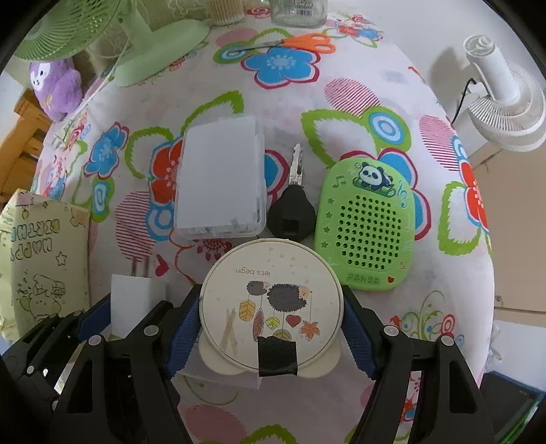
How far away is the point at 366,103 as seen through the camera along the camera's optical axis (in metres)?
0.151

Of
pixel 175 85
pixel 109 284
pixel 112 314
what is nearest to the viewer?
pixel 112 314

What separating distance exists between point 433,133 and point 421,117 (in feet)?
0.064

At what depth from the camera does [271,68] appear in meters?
0.168

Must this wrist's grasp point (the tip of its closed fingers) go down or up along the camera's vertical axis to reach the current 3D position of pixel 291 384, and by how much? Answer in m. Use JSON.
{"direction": "down", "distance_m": 0.072}

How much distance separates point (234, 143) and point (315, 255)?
0.084 metres

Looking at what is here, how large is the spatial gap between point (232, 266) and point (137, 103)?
241mm

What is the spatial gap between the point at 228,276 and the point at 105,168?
0.197m

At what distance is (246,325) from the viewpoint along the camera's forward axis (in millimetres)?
92

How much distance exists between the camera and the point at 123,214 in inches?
6.15

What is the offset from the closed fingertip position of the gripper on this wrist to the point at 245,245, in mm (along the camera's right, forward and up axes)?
(-15, -12, 30)

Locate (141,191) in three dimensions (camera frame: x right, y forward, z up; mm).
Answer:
(-115, 158, 38)

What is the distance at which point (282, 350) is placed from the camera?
0.086 m

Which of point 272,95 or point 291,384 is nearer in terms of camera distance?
point 291,384

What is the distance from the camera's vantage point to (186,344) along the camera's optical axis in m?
0.080

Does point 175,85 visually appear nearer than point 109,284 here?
No

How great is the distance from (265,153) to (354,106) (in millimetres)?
93

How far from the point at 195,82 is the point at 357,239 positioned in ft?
0.731

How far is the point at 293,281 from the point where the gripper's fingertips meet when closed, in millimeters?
28

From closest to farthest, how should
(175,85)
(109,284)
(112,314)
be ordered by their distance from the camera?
(112,314) → (109,284) → (175,85)

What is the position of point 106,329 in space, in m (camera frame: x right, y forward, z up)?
(-0.160, 0.142, -0.093)

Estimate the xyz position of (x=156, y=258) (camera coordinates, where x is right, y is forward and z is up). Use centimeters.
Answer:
(-9.0, 14.7, -1.9)

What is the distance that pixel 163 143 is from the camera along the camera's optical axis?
0.164m

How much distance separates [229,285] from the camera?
0.104 metres

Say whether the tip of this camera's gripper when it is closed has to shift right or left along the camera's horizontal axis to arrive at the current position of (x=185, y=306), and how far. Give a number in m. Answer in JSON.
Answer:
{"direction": "left", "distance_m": 0.042}

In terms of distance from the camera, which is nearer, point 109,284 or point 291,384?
point 291,384

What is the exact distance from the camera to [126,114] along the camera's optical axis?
0.182 meters
